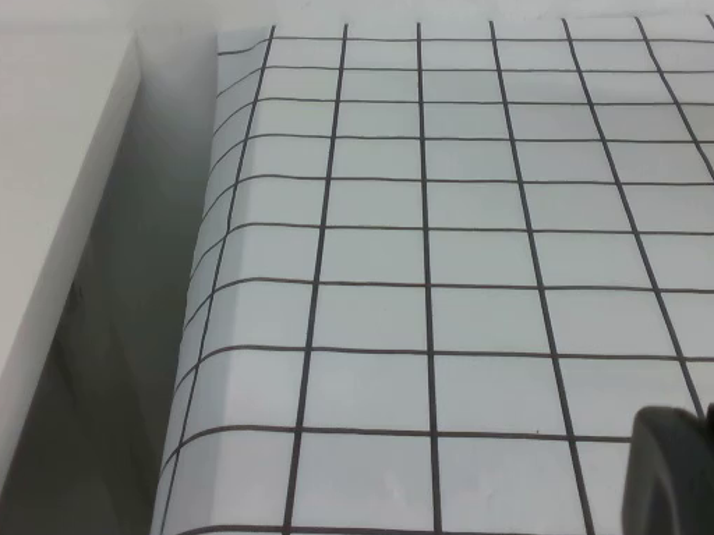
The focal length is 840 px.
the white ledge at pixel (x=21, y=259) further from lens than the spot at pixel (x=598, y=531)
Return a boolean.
True
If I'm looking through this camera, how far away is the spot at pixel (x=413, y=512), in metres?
0.288 m
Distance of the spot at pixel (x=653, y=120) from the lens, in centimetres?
48.4 cm
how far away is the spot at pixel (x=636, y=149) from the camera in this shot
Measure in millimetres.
460 mm
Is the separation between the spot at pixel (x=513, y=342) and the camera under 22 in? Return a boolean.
True
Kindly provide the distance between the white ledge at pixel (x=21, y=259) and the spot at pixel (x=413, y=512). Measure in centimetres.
22.3 cm
